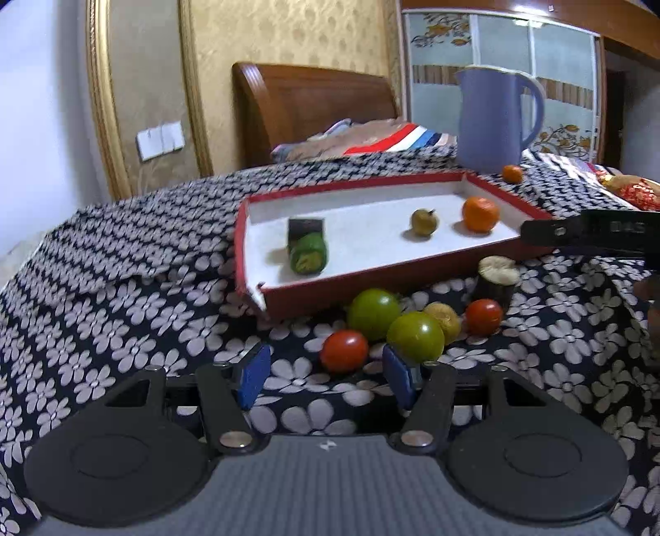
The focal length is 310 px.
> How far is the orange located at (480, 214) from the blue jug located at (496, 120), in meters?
0.368
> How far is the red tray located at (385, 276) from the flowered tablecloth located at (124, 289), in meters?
0.250
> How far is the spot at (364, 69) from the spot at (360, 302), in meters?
2.467
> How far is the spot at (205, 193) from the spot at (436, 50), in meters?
3.619
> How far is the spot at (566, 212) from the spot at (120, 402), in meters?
0.541
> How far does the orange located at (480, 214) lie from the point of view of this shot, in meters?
0.301
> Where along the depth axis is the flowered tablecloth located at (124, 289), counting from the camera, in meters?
0.263
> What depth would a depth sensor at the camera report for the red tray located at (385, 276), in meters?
0.210
